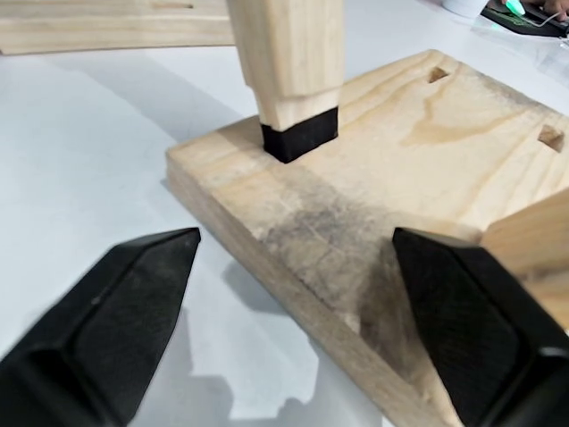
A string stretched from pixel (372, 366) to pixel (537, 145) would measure 16 cm.
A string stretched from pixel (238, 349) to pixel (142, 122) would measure 14 cm.
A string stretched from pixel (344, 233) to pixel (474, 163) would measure 9 cm.
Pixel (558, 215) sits 8 cm from the camera.
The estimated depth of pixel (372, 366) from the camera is 8 cm.
